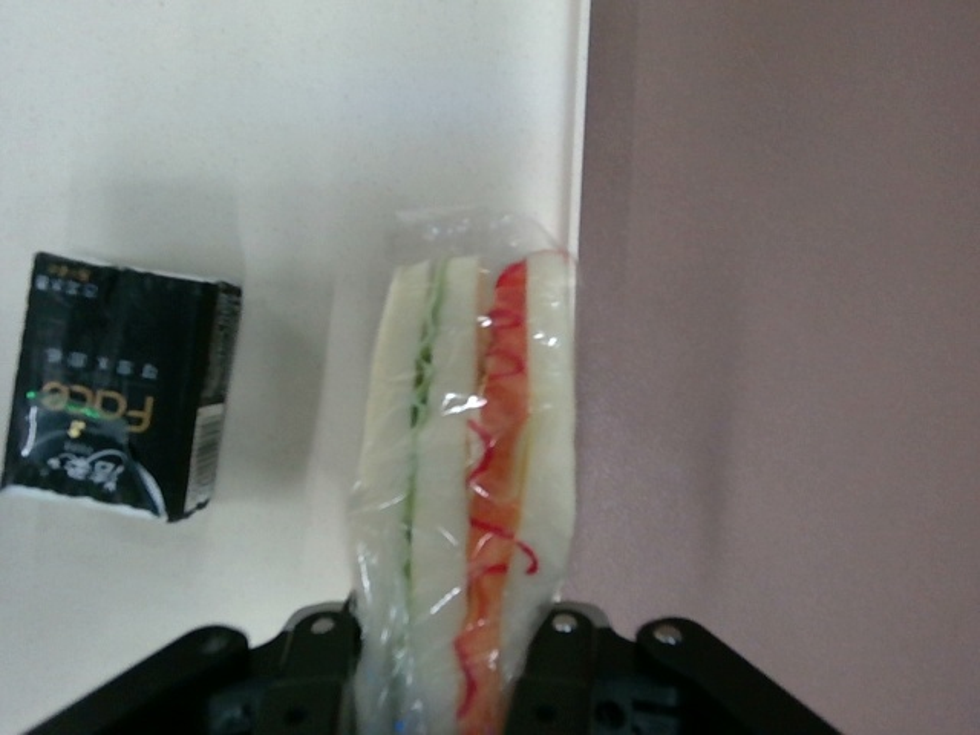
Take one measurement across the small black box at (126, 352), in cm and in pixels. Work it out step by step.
Physical size ≈ 6.8 cm
Edge pixels: (105, 501), (139, 270)
Size in pixels = √((139 - 105)² + (501 - 270)²) = 233 px
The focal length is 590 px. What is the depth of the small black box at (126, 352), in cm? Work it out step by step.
Distance from the camera = focal length × physical size / size in pixels = 590 × 6.8 / 233 = 17.2 cm
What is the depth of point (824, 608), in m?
0.212
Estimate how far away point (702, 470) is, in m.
0.208
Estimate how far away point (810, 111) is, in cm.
20.6
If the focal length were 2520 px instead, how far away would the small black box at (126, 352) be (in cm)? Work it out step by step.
Distance from the camera = focal length × physical size / size in pixels = 2520 × 6.8 / 233 = 73.5 cm
